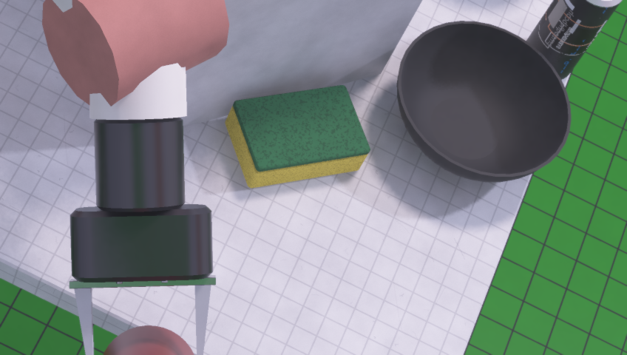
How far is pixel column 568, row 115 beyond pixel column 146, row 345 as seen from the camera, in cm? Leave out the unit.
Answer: 31
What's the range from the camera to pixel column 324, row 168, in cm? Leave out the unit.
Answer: 175
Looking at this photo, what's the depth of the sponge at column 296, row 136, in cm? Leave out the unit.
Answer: 173
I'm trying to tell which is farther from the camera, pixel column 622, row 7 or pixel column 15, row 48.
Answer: pixel column 622, row 7
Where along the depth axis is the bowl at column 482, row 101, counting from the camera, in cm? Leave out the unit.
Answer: 185
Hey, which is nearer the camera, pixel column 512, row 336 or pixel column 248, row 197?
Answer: pixel column 248, row 197
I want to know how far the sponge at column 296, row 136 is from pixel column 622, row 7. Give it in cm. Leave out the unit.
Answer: 150
